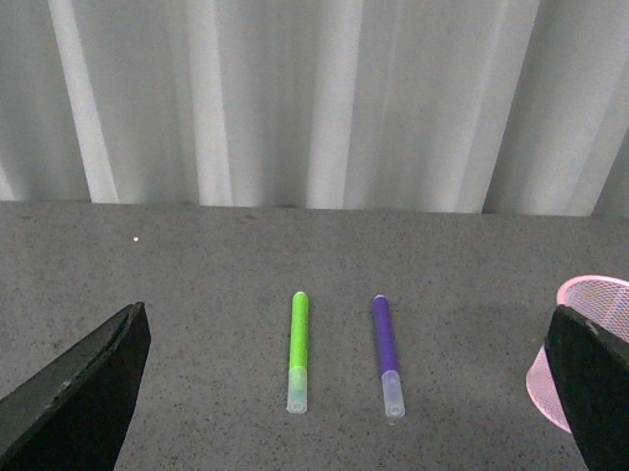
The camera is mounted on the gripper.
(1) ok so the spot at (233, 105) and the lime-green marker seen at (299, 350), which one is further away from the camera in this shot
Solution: As for the spot at (233, 105) and the lime-green marker seen at (299, 350), the farther away is the spot at (233, 105).
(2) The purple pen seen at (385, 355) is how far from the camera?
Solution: Measured from the camera, the purple pen seen at (385, 355) is 44.2 cm away.
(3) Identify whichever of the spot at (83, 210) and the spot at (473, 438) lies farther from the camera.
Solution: Comparing the spot at (83, 210) with the spot at (473, 438), the object at greater depth is the spot at (83, 210).
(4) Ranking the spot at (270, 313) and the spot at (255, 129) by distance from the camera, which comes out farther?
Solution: In terms of distance to the camera, between the spot at (270, 313) and the spot at (255, 129) the larger belongs to the spot at (255, 129).
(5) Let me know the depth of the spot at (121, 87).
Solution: The spot at (121, 87) sits 57.3 cm from the camera.
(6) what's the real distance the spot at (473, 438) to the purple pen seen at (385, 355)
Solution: The direct distance between the spot at (473, 438) and the purple pen seen at (385, 355) works out to 9.5 cm.
